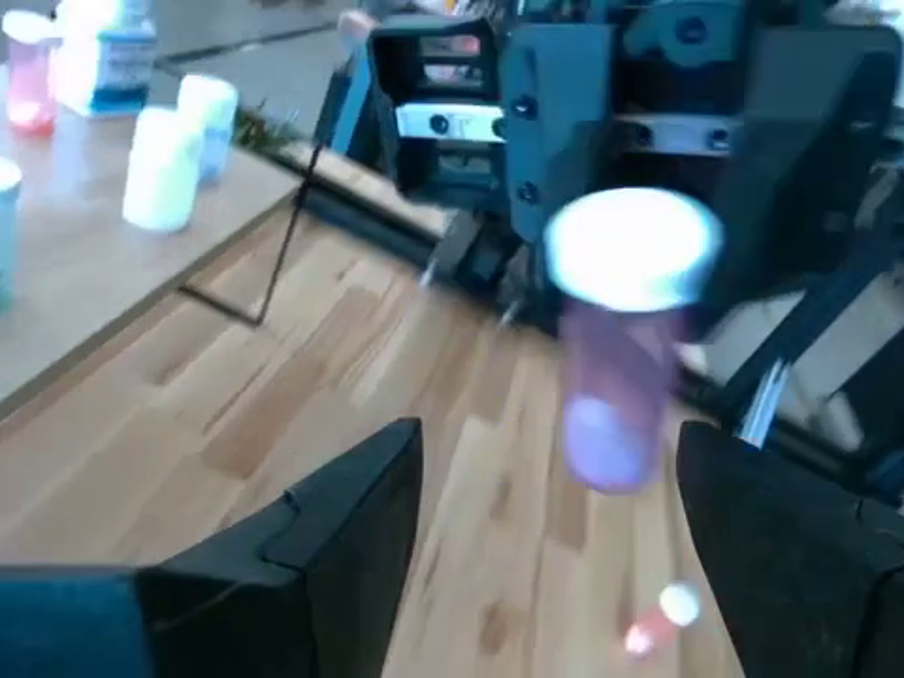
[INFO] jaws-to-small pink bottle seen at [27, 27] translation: left 27.7cm, then up 10.7cm, then forward 27.7cm
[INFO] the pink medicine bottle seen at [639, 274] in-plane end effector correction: right 1.7cm, then up 2.6cm
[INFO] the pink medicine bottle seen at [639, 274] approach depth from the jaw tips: 2.9cm
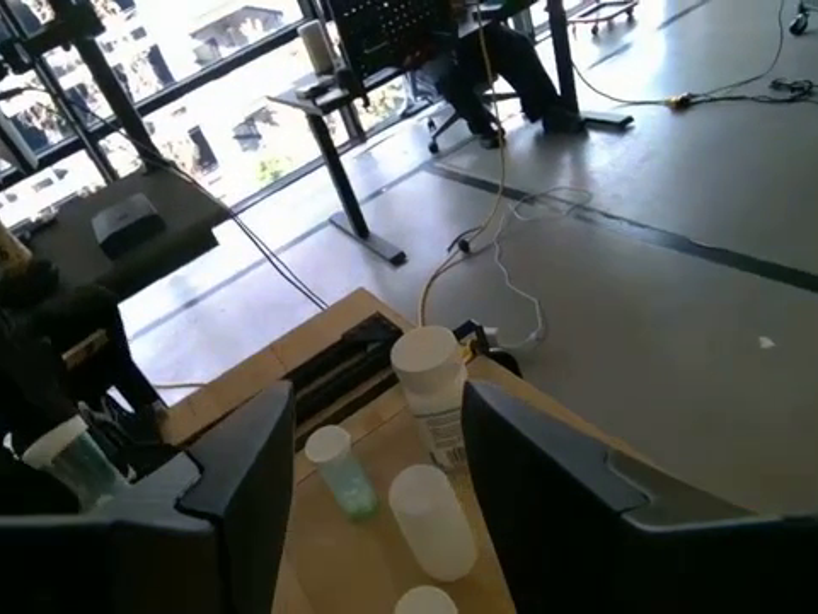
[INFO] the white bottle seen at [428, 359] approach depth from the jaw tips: 18.9cm
